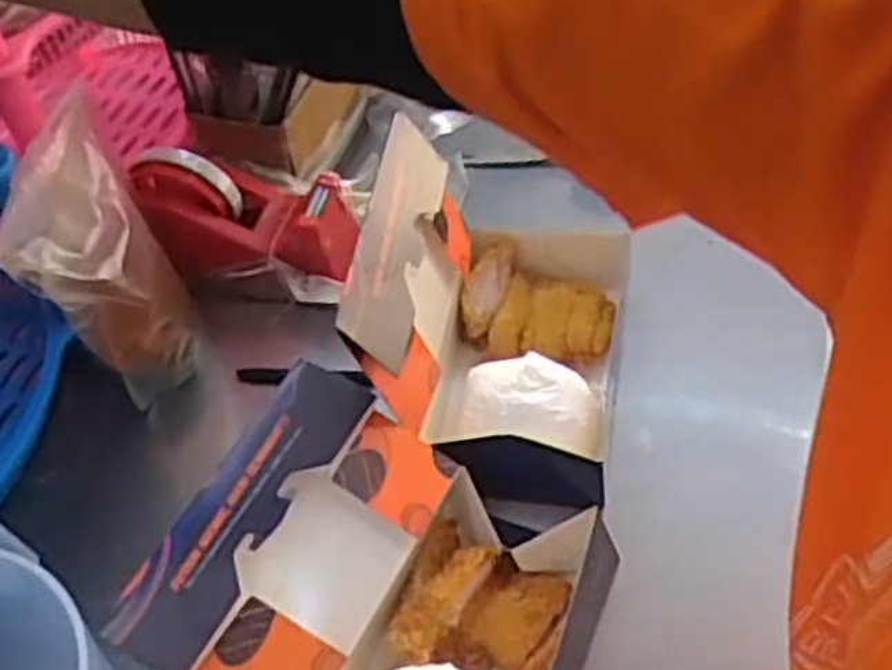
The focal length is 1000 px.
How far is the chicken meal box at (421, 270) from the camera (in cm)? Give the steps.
Edge pixels: (399, 113), (600, 506)
Physical size ≈ 26.2 cm
Size in the image = √((600 − 399)² + (506 − 113)²) = 441 px
Distance from the camera = focal length × physical size ÷ size in the image = 1000 × 26.2 ÷ 441 = 59.4 cm
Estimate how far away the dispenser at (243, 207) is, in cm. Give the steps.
Edge pixels: (133, 199), (358, 236)
Physical size ≈ 15.8 cm
Size in the image = √((358 − 133)² + (236 − 199)²) = 228 px
Distance from the camera = focal length × physical size ÷ size in the image = 1000 × 15.8 ÷ 228 = 69.3 cm
